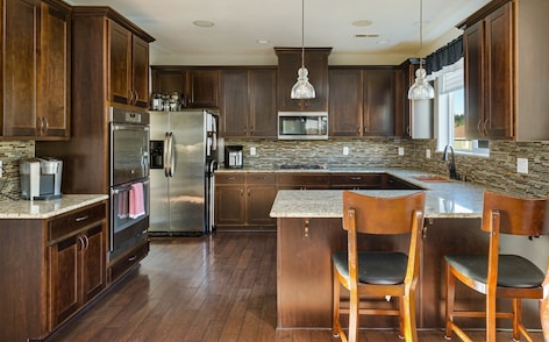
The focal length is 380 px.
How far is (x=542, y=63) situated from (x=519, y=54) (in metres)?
0.17

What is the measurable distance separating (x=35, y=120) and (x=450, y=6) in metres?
3.63

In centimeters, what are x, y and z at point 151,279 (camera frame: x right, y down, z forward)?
(-111, 98, 353)

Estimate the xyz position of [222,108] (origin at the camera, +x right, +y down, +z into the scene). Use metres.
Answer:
(-0.74, -0.89, 5.44)

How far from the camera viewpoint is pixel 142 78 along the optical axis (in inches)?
145

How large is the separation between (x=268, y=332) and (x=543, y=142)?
2307 mm

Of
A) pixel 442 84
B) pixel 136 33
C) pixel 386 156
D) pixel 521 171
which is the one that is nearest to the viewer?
pixel 521 171

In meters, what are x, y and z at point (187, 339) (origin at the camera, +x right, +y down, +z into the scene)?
(-0.55, 1.06, 2.48)

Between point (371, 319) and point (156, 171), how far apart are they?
3.34m

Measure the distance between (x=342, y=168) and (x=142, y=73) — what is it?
314cm

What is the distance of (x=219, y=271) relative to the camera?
146 inches

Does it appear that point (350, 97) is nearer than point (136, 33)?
No

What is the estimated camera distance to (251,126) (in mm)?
5433

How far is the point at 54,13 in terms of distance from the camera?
2761mm

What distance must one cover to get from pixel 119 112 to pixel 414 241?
251 cm

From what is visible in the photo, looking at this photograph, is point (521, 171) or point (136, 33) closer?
point (521, 171)

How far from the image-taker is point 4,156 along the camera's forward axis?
275 cm

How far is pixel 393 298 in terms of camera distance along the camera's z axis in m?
2.51

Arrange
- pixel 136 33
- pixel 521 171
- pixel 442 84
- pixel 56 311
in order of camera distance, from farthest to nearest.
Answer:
pixel 442 84 → pixel 136 33 → pixel 521 171 → pixel 56 311

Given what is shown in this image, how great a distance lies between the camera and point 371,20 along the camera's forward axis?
3.95 meters

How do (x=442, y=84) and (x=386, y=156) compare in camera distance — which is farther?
(x=386, y=156)

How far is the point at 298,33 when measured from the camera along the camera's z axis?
443 cm

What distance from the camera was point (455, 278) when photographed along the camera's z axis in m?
2.39
